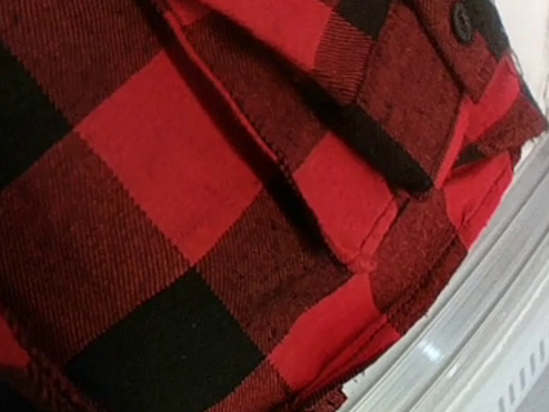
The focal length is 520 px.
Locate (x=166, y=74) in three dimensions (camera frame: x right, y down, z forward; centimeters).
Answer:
(-2.3, -2.9, 10.9)

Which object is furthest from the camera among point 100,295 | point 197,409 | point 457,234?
point 457,234

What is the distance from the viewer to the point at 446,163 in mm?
139

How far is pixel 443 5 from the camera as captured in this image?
13.1 cm

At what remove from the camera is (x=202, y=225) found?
115 millimetres

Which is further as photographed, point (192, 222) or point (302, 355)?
point (302, 355)

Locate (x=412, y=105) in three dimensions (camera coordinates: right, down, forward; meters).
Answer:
(0.035, -0.026, 0.128)

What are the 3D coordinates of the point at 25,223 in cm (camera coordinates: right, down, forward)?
(-5.0, 0.3, 9.5)

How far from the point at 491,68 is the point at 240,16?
0.279 feet

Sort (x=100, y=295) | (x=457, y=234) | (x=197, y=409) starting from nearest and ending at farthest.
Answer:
(x=100, y=295) < (x=197, y=409) < (x=457, y=234)

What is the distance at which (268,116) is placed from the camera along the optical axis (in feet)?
0.371

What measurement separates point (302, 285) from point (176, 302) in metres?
0.036

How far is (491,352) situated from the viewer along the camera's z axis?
21.9 centimetres

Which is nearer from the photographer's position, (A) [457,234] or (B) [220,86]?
(B) [220,86]

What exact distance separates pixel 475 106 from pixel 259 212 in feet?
0.270

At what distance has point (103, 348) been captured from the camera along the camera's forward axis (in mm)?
109

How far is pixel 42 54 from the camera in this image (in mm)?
91

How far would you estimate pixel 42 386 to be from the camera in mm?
92

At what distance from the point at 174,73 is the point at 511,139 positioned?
0.118 metres

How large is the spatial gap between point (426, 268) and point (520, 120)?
6.5 centimetres

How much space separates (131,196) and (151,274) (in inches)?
0.71

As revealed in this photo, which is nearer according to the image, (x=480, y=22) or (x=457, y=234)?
(x=480, y=22)

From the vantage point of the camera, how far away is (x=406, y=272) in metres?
0.162
